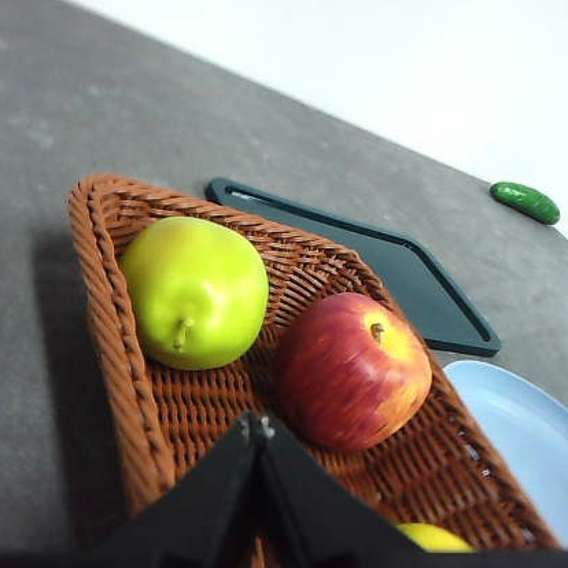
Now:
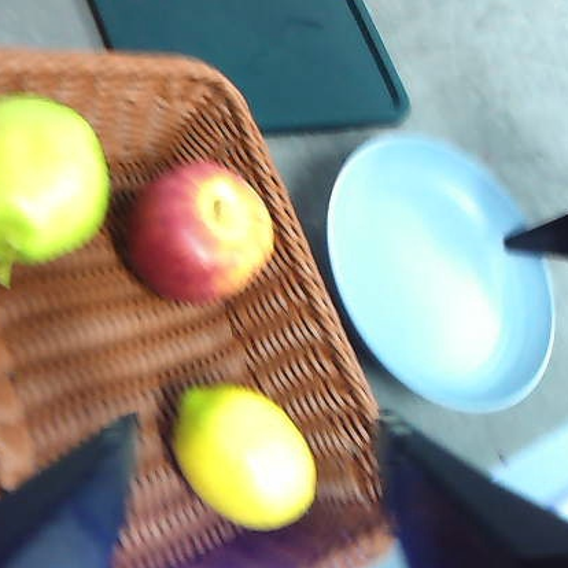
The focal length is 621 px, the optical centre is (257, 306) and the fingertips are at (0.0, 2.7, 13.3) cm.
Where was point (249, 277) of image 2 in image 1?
[408, 411]
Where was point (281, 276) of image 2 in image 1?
[436, 428]
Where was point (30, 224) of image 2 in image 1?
[210, 301]
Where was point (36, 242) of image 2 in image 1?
[207, 324]
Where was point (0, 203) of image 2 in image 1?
[183, 281]
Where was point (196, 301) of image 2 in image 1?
[342, 445]
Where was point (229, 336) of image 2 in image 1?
[376, 501]
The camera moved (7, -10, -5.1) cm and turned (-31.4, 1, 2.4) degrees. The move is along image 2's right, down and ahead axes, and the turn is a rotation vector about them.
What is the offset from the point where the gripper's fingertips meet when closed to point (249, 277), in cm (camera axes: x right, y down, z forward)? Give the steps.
Same point in image 1: (408, 411)
Lens distortion: small
Without the rotation = (408, 411) rotated by (31.4, -1, -2.4) degrees = (403, 51)
Shift in y = 51 - 277 = -226 px
Pixels from centre = 51 - 306 = -255 px
Depth = (focal length * move down - pixels from centre * move ahead) / shift = (621 * (-10) - (-255) * (-5.1)) / (-226) = (-6210 - 1300.5) / (-226) = -7510.5 / (-226) = 33.2 cm
Right of the camera = (x - centre x) * depth / focal length = (249 - 257) * 33.2 / 621 = -0.4 cm
Down from the camera = (y - centre y) * depth / focal length = (277 - 306) * 33.2 / 621 = -1.6 cm
Offset = (right, down, depth) - fingertips = (-0.4, -1.6, 33.2) - (0.0, 2.7, 13.3) = (-0.4, -4.3, 19.9) cm
Is that point where the fingertips would close? no
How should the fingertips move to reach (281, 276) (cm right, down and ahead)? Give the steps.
Same point in image 1: (436, 428)
Lens distortion: small
Without the rotation = (436, 428) rotated by (31.4, -1, -2.4) degrees = (430, 69)
Shift in y = 69 - 276 = -207 px
Pixels from centre = 69 - 306 = -237 px
Depth = (focal length * move down - pixels from centre * move ahead) / shift = (621 * (-10) - (-237) * (-5.1)) / (-207) = (-6210 - 1208.7) / (-207) = -7418.7 / (-207) = 35.8 cm
Right of the camera = (x - centre x) * depth / focal length = (281 - 257) * 35.8 / 621 = 1.4 cm
Down from the camera = (y - centre y) * depth / focal length = (276 - 306) * 35.8 / 621 = -1.7 cm
Offset = (right, down, depth) - fingertips = (1.4, -1.7, 35.8) - (0.0, 2.7, 13.3) = (1.4, -4.4, 22.5) cm
Is that point where the fingertips would close? no
